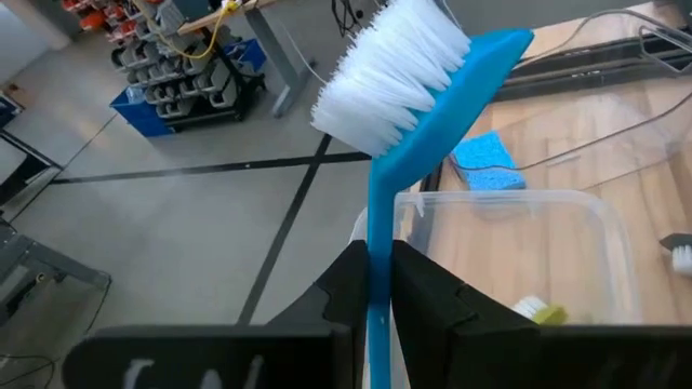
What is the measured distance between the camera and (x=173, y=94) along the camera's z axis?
277.2 cm

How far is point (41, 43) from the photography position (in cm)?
575.2

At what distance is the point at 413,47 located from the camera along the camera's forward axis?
8.4cm

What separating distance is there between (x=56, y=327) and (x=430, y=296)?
108.80 inches

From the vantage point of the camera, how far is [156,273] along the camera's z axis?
6.667 ft

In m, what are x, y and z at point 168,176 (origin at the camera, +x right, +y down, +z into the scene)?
(-1.410, -0.165, 2.719)

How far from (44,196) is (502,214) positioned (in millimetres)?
4529

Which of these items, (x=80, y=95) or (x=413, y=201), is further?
(x=80, y=95)

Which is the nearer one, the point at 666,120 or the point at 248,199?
the point at 666,120

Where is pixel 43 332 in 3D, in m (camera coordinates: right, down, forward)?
(-1.833, 0.809, 2.083)

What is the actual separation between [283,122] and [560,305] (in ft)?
7.80

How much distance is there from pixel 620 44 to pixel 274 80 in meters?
2.83

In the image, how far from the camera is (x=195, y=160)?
2705mm

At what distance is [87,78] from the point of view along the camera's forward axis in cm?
520.2

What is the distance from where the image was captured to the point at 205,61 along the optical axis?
247.4 cm

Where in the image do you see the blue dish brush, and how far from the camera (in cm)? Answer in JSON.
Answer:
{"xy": [416, 119], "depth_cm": 8.6}

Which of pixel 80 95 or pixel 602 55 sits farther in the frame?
pixel 80 95

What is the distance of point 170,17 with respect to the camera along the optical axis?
2158mm
